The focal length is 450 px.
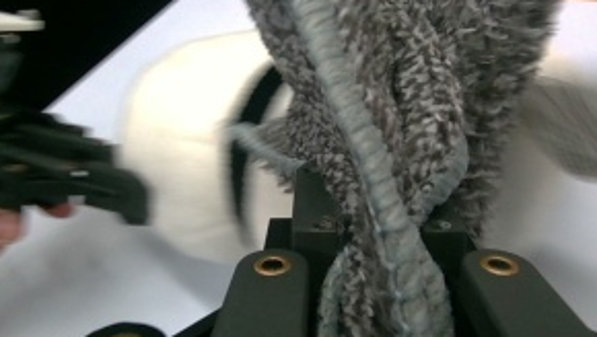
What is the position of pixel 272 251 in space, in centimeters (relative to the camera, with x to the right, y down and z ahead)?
(-0.4, 1.4, 7.7)

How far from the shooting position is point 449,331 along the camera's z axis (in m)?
0.069

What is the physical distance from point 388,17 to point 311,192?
0.038 metres

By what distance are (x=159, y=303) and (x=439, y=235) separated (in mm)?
252

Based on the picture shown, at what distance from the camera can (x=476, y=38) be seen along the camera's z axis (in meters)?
0.091

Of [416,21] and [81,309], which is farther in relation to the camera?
[81,309]

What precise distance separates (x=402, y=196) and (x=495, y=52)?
0.039 metres

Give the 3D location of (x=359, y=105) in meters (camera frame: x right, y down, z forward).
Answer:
(0.010, -0.011, 0.076)

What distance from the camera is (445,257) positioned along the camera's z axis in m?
0.078

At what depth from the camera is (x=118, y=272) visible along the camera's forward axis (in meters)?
0.323

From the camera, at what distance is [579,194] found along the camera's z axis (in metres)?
0.222

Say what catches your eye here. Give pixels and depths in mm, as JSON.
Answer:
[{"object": "bunched grey towel", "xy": [392, 128], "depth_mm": 82}]

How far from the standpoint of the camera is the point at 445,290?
0.072 m

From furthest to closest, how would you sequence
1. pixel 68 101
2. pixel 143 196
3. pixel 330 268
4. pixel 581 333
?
pixel 68 101 > pixel 143 196 > pixel 330 268 > pixel 581 333

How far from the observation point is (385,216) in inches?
2.84

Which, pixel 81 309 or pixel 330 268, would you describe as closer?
pixel 330 268

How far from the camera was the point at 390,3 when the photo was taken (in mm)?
91

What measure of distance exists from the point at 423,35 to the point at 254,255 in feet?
0.176
